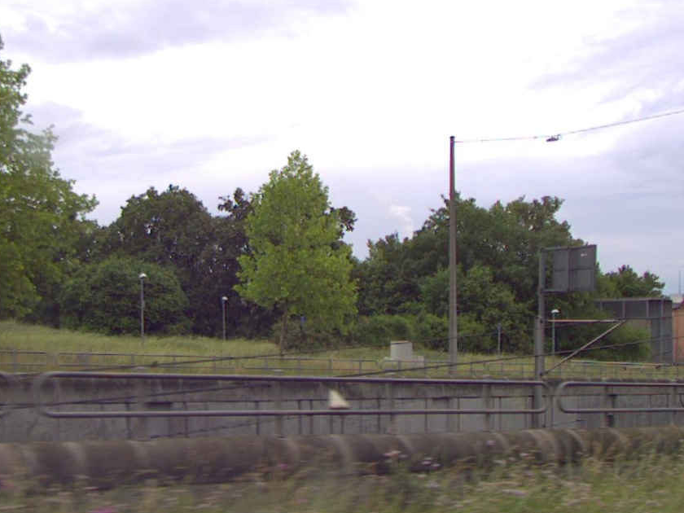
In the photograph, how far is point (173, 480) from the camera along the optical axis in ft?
15.1

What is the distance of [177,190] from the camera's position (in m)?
63.8

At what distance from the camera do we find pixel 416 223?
7536cm

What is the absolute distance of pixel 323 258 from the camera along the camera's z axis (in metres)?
37.6

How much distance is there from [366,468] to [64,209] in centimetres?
2608

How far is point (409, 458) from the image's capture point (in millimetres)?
6067

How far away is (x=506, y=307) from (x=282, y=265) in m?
33.7

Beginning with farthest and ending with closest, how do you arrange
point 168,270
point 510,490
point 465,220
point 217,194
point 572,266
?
point 465,220, point 217,194, point 168,270, point 572,266, point 510,490

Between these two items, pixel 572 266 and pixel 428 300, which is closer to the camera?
pixel 572 266

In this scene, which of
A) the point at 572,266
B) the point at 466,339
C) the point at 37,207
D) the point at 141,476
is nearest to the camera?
the point at 141,476

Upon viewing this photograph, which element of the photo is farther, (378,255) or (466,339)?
(378,255)

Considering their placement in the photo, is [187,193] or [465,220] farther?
[465,220]

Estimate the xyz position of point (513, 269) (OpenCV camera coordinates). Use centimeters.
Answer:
(1404, 120, 7178)

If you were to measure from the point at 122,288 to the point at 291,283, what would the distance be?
1580 centimetres

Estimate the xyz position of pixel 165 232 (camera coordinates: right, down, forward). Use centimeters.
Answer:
(-1338, -185, 6051)

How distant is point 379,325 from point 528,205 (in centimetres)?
2652

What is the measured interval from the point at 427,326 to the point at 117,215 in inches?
1025

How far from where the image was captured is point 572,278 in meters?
47.0

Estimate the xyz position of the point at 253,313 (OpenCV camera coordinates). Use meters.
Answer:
(-7.23, 4.41, 65.45)

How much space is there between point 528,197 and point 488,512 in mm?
75571

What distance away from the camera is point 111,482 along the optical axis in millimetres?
4470

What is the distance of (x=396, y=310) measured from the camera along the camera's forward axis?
72.9m

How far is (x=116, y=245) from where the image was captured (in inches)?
2425
